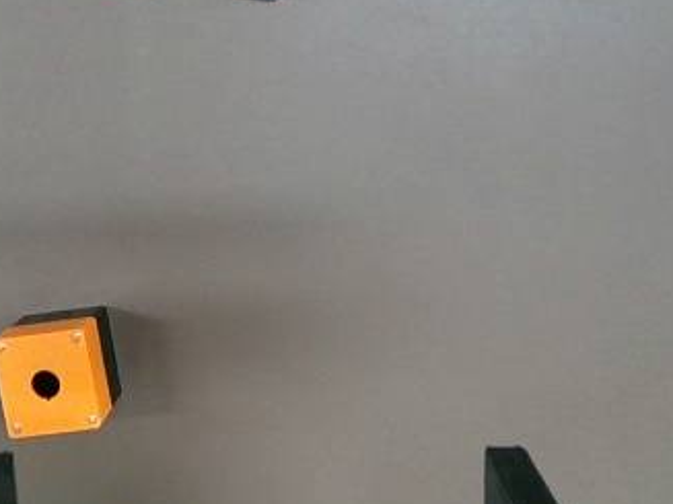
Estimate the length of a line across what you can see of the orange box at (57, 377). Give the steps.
Physical span ≈ 8.9 cm
Edge pixels: (46, 314), (66, 429)
Span in the image = √((66 - 46)² + (429 - 314)²) = 117 px
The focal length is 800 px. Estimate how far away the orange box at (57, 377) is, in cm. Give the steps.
Distance from the camera = focal length × physical span / span in the image = 800 × 8.9 / 117 = 60.9 cm
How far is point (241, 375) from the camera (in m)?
0.653
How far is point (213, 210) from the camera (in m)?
0.637
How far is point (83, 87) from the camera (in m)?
0.628
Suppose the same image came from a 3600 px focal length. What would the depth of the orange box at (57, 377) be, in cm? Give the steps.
Distance from the camera = focal length × physical span / span in the image = 3600 × 8.9 / 117 = 273.8 cm
